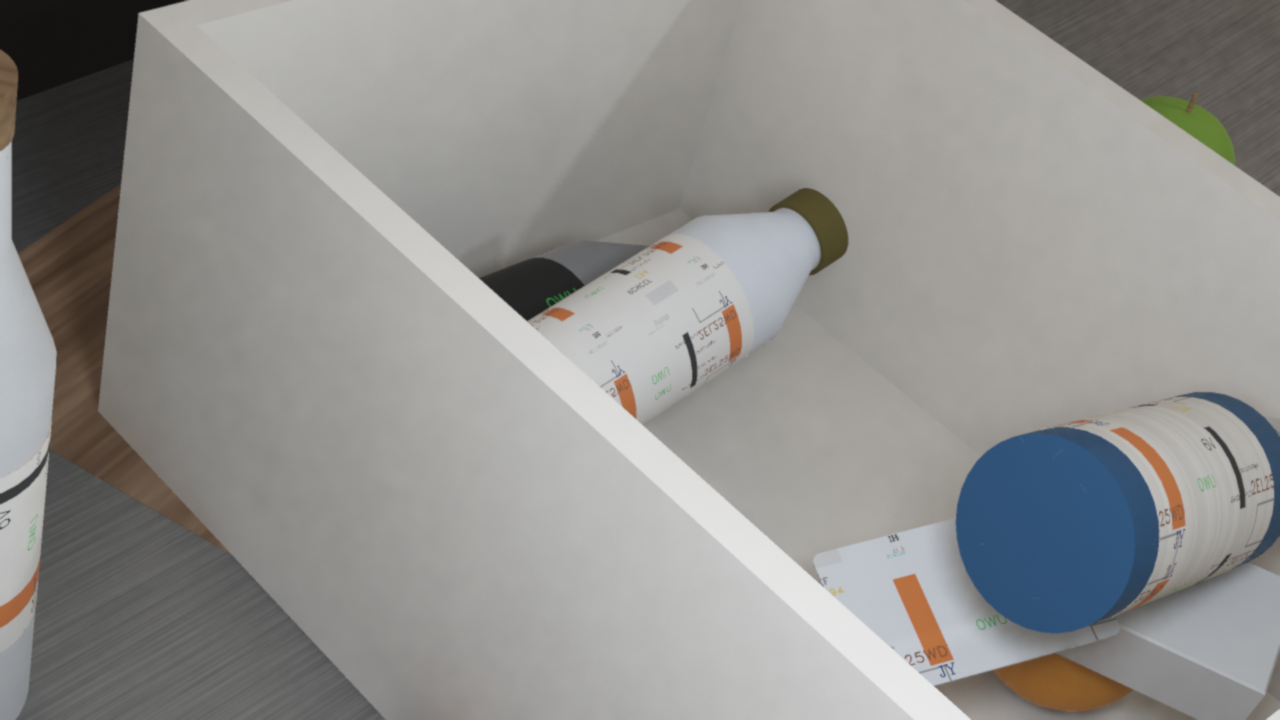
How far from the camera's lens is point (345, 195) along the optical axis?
0.649m

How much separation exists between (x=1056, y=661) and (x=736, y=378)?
0.649ft

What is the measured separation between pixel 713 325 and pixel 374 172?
0.455 feet

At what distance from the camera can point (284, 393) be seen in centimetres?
70.6

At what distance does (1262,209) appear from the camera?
763mm

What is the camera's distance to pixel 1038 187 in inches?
32.67

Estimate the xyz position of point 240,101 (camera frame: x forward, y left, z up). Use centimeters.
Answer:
(67.3, 12.1, 7.8)

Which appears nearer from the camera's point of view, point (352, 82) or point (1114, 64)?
point (352, 82)

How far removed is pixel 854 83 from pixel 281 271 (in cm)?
28.8

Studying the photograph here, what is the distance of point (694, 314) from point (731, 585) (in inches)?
8.14

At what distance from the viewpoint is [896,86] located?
86.4cm

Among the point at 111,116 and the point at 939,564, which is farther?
the point at 111,116

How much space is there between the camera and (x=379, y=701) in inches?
28.51

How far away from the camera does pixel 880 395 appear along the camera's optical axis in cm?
90.9

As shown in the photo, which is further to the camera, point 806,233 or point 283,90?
point 806,233

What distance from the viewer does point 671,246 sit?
2.578 ft

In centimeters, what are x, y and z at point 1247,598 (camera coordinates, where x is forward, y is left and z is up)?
(72.0, -19.7, -7.7)
